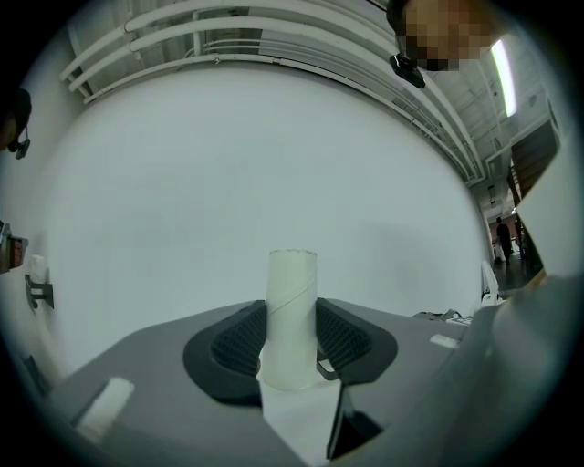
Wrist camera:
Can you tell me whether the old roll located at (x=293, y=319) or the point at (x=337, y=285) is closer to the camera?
It's the old roll located at (x=293, y=319).
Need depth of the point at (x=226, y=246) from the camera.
27.3cm from the camera.
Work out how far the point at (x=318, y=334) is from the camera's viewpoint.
Close to 9.2cm.
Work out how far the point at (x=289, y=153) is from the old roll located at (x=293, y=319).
I get 42.6cm.
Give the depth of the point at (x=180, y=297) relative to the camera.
22.0cm from the camera.
